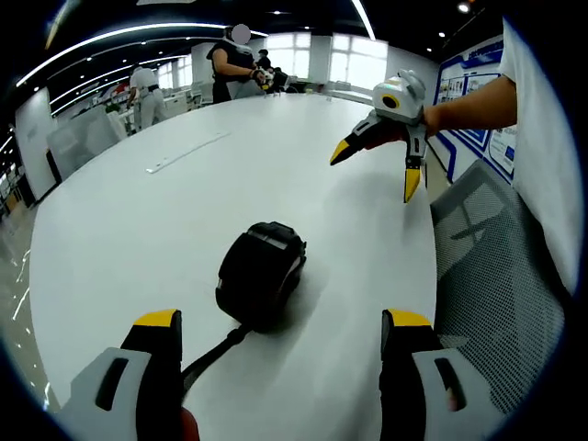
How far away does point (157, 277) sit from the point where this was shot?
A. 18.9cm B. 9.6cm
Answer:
A.
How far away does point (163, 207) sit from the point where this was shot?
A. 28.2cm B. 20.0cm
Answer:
A.
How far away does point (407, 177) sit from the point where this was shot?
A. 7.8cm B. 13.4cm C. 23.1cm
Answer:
C.
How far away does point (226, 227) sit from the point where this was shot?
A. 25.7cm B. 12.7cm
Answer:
A.
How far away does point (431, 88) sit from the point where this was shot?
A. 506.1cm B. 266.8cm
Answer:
B.
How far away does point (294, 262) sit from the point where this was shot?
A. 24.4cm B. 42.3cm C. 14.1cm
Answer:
C.
